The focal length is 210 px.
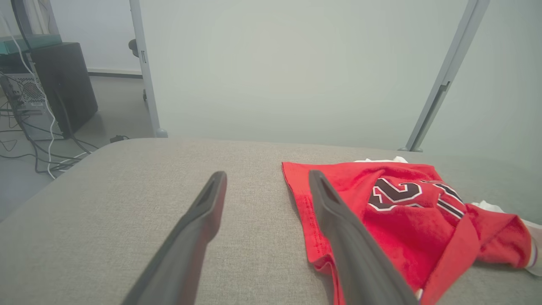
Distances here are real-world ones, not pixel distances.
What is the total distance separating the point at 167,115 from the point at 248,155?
499 mm

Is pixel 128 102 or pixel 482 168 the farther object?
pixel 128 102

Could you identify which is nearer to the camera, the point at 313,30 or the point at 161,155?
the point at 161,155

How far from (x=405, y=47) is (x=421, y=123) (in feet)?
0.962

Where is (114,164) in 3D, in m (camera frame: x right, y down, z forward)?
(-0.273, 0.006, 0.356)

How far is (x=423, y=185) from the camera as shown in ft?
0.857

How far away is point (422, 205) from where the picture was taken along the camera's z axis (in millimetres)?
239

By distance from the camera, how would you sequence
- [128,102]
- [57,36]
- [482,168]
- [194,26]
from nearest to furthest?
[482,168], [194,26], [57,36], [128,102]

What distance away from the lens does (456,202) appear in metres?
0.235

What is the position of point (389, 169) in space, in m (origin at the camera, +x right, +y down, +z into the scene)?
(0.185, 0.013, 0.324)

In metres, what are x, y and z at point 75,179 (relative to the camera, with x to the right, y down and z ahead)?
(-0.313, 0.030, 0.321)

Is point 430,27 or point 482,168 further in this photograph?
point 430,27

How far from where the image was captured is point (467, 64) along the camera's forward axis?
0.667 meters

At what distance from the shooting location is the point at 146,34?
2.010 feet

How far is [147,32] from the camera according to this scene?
1.999ft

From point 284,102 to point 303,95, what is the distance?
0.068 meters

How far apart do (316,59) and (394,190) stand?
52.7 centimetres

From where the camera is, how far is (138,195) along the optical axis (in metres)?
0.288

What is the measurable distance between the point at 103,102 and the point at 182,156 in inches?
76.45

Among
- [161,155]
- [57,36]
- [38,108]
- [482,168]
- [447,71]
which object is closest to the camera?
[161,155]

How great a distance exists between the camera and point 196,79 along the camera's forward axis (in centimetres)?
68.5

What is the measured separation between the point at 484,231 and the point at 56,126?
1655mm

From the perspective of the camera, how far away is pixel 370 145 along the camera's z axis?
82.3 cm
